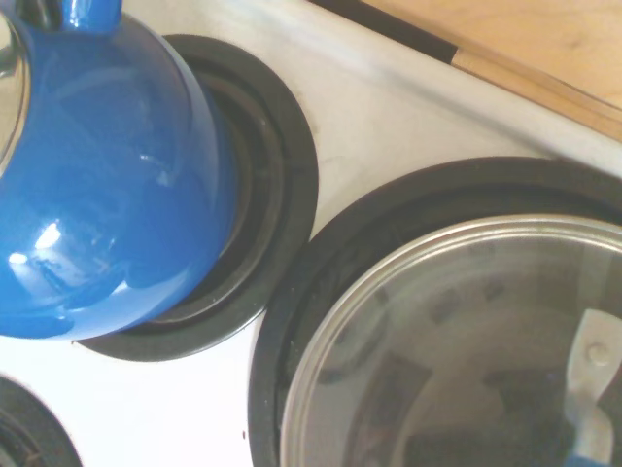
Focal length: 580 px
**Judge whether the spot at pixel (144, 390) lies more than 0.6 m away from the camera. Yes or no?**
No

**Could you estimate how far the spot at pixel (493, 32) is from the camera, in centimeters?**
32.1 cm

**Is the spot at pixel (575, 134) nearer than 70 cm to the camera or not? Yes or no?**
Yes

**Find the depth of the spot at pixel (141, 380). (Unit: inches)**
12.8 in

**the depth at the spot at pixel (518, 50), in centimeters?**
31.7 cm

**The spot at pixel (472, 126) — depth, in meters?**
0.320 m

